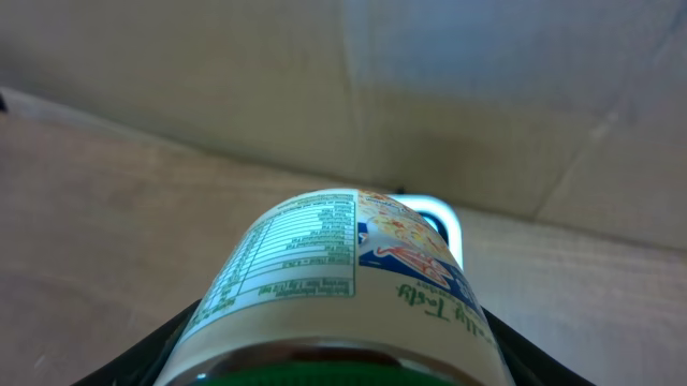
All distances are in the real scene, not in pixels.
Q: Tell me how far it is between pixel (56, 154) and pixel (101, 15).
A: 22.1 cm
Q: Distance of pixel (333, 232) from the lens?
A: 7.6 cm
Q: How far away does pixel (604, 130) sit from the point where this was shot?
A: 19.6 cm
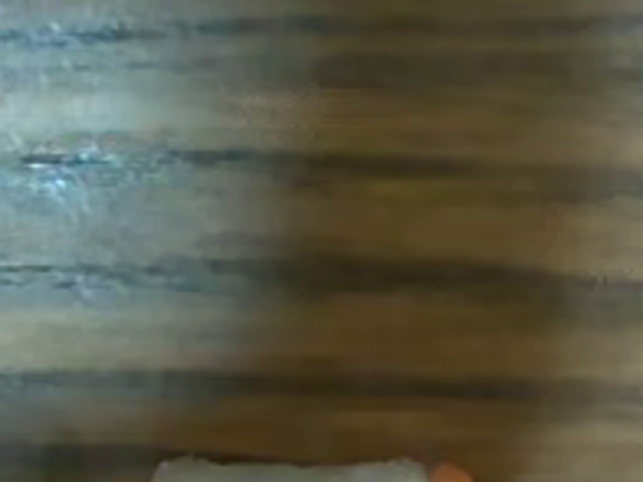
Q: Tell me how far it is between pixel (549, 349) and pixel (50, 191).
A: 4.1 cm
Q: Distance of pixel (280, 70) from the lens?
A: 8.1 cm
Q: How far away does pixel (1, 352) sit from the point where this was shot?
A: 8.5 cm
